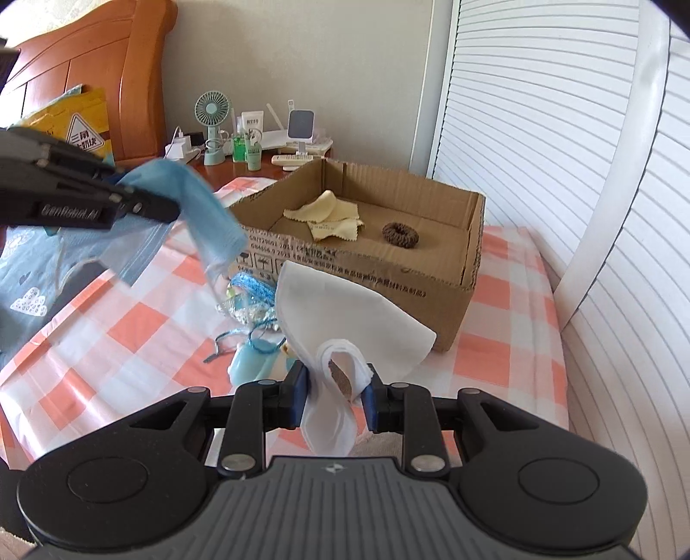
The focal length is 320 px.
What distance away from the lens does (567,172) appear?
1.208 feet

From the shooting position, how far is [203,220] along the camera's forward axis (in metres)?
0.177

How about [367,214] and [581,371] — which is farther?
[367,214]

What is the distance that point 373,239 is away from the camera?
0.394 m

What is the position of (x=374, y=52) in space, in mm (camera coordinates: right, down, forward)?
(115, -736, 765)

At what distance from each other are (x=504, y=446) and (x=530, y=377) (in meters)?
0.248

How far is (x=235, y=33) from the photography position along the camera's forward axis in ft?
2.293

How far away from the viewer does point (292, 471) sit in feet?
0.193

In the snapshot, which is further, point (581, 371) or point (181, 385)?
point (581, 371)

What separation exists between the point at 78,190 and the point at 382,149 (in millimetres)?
1017

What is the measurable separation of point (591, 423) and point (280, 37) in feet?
3.731

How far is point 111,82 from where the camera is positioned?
1.948ft

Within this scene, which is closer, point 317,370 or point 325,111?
point 317,370

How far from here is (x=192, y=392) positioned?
9.4cm

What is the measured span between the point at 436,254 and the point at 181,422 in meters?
0.360

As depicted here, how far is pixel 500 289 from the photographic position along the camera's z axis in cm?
35.5

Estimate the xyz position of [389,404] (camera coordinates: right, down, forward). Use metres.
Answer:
(0.018, 0.037, 0.103)
